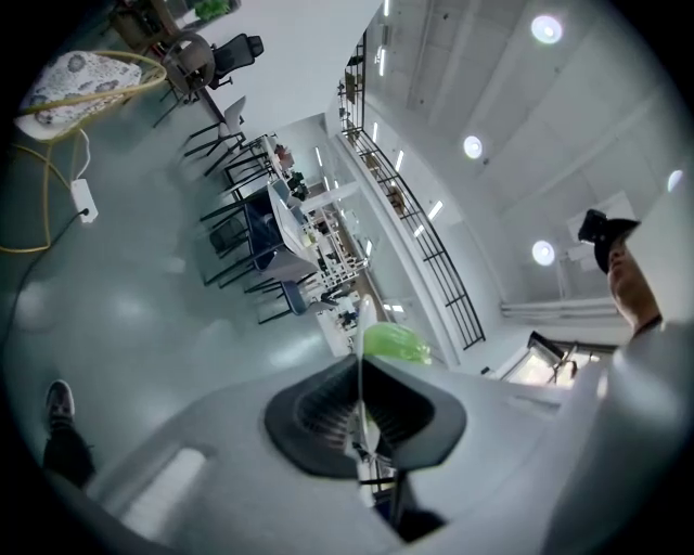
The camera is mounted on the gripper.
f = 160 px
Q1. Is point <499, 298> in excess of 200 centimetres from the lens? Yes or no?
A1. Yes.

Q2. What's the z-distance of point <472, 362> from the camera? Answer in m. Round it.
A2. 3.20 metres.

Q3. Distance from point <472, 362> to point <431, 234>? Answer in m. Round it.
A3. 3.54 metres.

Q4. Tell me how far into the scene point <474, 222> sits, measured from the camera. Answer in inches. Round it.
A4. 166 inches.

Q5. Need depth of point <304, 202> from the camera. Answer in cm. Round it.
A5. 428 centimetres.

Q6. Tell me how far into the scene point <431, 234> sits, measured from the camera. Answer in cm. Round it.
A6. 433 centimetres.

